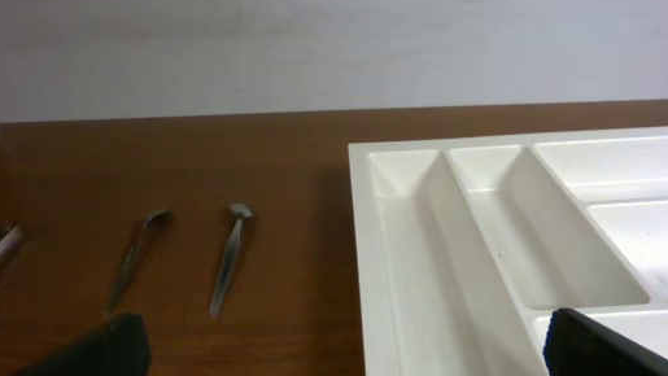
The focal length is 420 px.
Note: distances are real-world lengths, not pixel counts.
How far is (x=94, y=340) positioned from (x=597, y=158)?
445 mm

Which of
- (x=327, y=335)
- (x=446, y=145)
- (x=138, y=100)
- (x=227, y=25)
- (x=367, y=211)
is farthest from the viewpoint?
(x=138, y=100)

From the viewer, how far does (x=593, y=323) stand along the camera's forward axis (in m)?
0.081

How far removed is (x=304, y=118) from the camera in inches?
23.76

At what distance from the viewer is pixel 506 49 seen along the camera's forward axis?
56.7 cm

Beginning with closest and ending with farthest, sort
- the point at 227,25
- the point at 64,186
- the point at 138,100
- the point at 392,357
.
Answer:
1. the point at 392,357
2. the point at 64,186
3. the point at 227,25
4. the point at 138,100

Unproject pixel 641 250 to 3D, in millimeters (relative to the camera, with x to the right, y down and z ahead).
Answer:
(255, 52, 336)

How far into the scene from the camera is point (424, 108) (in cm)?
61.1

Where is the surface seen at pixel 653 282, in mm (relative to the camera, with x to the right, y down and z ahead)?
(245, 72, 310)

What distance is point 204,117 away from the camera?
0.629m

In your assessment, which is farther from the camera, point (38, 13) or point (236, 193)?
point (38, 13)

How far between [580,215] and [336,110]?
38.2 centimetres

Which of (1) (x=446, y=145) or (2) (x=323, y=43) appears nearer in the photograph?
(1) (x=446, y=145)

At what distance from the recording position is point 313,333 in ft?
0.970

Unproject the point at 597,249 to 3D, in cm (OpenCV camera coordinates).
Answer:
(18.8, 4.4, 29.2)

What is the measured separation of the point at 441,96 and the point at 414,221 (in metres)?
0.268

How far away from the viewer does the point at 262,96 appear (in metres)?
0.613

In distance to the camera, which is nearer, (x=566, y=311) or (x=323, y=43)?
(x=566, y=311)

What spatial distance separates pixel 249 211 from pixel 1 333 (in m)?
0.207

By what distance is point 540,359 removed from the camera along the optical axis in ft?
0.709

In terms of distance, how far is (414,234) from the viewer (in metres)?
0.390

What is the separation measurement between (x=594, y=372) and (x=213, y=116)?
61.7cm

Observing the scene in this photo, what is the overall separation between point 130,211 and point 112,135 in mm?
211
